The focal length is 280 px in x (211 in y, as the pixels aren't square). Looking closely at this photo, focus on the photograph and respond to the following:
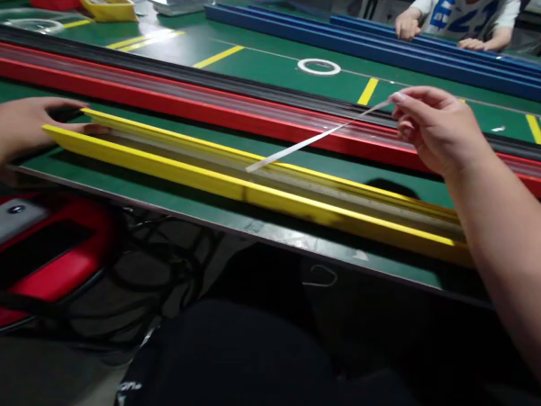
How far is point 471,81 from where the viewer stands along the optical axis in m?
0.598

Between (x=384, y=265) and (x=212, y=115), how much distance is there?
0.380 meters

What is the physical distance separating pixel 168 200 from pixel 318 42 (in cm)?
71.7

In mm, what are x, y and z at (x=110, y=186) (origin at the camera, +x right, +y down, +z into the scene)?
(-202, -32, 413)

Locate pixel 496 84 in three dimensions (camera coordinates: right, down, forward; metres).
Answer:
(0.594, -0.411, 0.583)

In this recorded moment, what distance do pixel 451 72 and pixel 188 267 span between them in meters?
1.152

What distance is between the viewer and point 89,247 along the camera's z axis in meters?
0.552

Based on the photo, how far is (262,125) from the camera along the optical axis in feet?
1.410

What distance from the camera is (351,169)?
0.415 m

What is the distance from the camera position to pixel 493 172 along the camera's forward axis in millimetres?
228

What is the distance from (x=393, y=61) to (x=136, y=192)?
73.6cm

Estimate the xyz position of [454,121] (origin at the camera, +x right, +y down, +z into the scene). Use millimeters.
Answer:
(185, -108, 239)

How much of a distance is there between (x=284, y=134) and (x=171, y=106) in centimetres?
19.1

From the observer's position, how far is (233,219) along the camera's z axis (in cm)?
37.5

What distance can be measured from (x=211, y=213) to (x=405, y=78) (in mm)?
724

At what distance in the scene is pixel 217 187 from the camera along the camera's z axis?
1.190 ft

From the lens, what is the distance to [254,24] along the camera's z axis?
73.5 cm

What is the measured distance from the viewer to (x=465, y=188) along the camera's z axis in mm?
245
